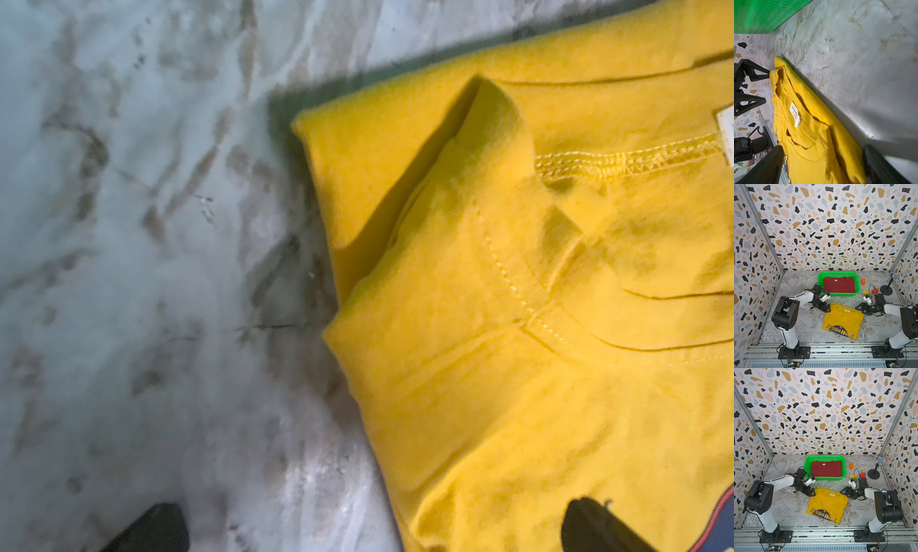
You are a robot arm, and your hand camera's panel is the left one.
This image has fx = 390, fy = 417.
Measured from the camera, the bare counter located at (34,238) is 8 centimeters away.
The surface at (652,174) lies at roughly 12 centimeters from the camera.
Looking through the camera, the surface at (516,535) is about 12 centimeters away.
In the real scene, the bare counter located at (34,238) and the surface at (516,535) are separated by 15 centimeters, point to point.
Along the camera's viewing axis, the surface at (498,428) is 11 centimeters out.
